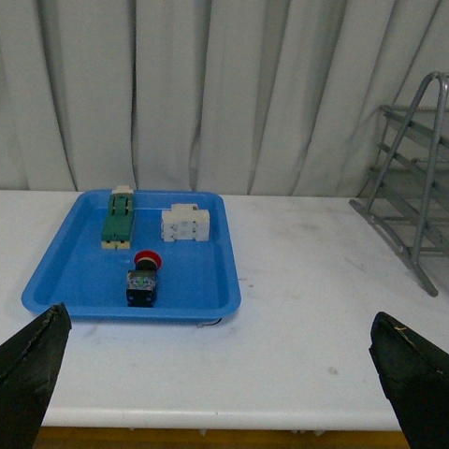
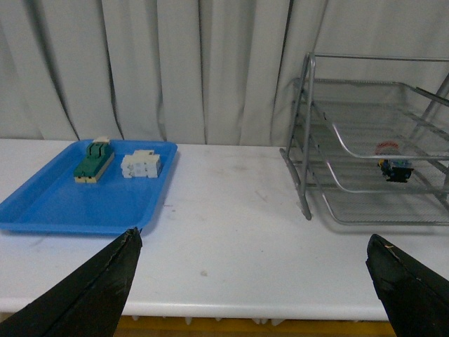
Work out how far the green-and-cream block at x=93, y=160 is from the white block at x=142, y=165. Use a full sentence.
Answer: The distance from the green-and-cream block at x=93, y=160 to the white block at x=142, y=165 is 11.5 cm.
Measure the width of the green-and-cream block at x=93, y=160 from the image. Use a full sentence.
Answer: The green-and-cream block at x=93, y=160 is roughly 5.4 cm across.
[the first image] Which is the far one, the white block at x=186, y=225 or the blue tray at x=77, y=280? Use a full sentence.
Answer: Of the white block at x=186, y=225 and the blue tray at x=77, y=280, the one sitting further away is the white block.
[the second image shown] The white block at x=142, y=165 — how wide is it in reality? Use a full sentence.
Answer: Measured across, the white block at x=142, y=165 comes to 8.3 cm.
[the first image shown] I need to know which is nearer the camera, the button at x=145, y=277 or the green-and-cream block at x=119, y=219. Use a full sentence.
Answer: In the depth comparison of the button at x=145, y=277 and the green-and-cream block at x=119, y=219, the closer one is the button.
